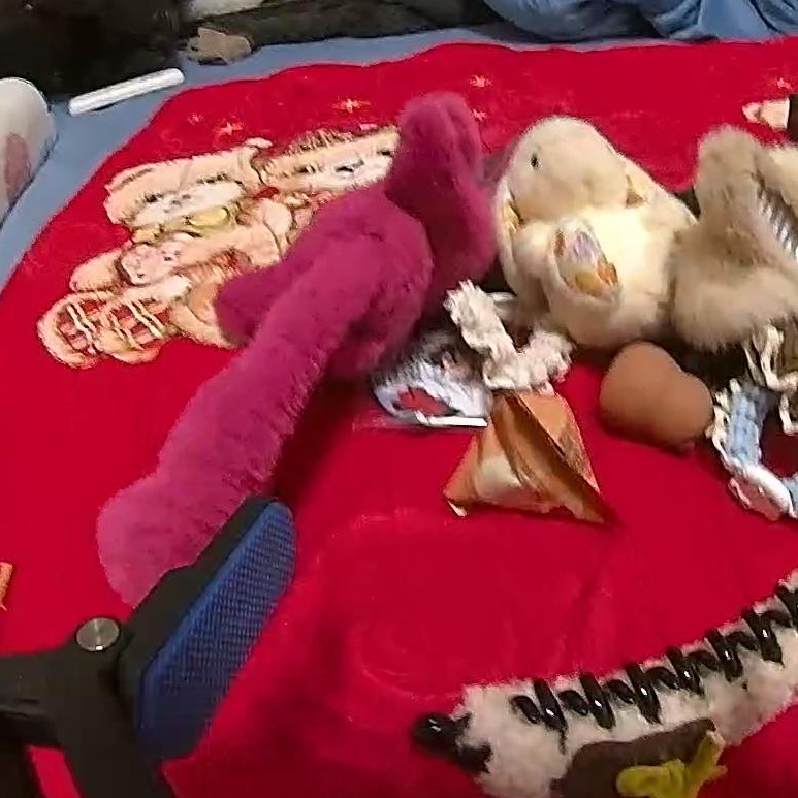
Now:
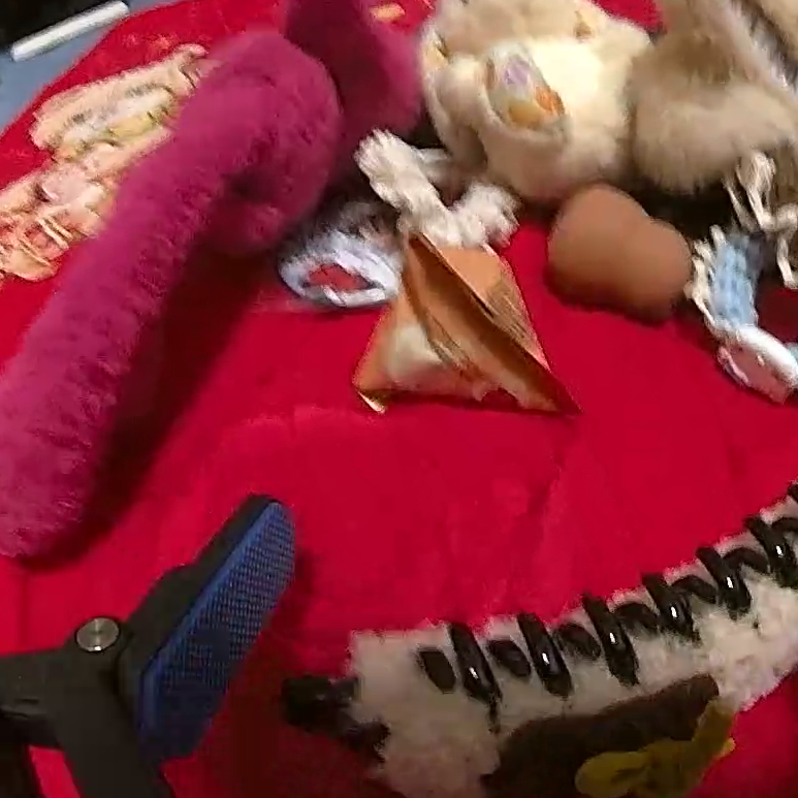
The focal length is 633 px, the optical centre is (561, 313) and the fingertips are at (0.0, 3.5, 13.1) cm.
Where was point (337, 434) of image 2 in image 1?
[431, 532]
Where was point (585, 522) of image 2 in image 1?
[625, 608]
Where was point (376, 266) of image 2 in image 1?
[457, 396]
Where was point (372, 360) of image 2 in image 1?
[461, 478]
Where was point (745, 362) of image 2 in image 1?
[749, 491]
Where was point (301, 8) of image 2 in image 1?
[407, 179]
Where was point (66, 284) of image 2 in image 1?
[211, 399]
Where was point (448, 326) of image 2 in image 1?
[529, 460]
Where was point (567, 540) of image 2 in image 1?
[611, 620]
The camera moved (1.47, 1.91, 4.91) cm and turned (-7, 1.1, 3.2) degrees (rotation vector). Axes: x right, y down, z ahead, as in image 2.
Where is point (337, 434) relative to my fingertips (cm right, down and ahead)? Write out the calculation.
In image 1: (431, 532)
Lens distortion: small
Corrected for the turn = (431, 532) rotated by (7, -1.1, -3.2) degrees = (433, 456)
Parallax in x = 433 − 337 = 96 px
Pixels from centre = 433 − 561 = -128 px
Depth = (focal length × move right − pixels from centre × move ahead) ÷ parallax = (633 × 1.47 − (-128) × 4.91) ÷ 96 = (930.51 − (-628.48)) ÷ 96 = 1558.99 ÷ 96 = 16.2 cm
Right of the camera ≈ -6.1 cm
Down from the camera ≈ 3.3 cm
From the fingertips = (right, down, depth) − fingertips = (-6.1, 3.3, 16.2) − (0.0, 3.5, 13.1) = (-6.1, -0.2, 3.1) cm
Is that point where the fingertips would close? no
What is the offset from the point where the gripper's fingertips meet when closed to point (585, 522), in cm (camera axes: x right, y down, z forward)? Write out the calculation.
In image 1: (625, 608)
Lens distortion: too large to triangulate
Estimated depth ≈ 13.9 cm
Right of the camera ≈ 0.6 cm
Down from the camera ≈ 4.8 cm
From the fingertips = (right, down, depth) − fingertips = (0.6, 4.8, 13.9) − (0.0, 3.5, 13.1) = (0.6, 1.3, 0.8) cm
Is that point where the fingertips would close? maybe
